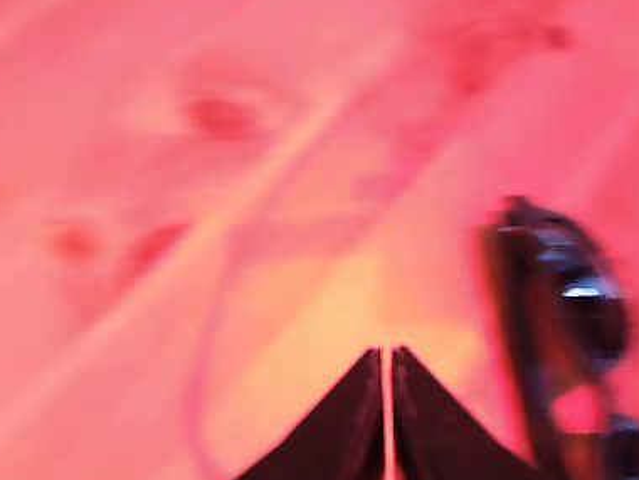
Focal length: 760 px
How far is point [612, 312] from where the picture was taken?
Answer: Around 25.7 cm
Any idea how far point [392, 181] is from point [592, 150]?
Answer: Around 8.6 cm
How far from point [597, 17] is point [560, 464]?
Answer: Around 18.8 cm
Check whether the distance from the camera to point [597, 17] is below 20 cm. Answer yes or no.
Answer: No
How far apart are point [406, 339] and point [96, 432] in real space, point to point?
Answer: Around 10.1 cm
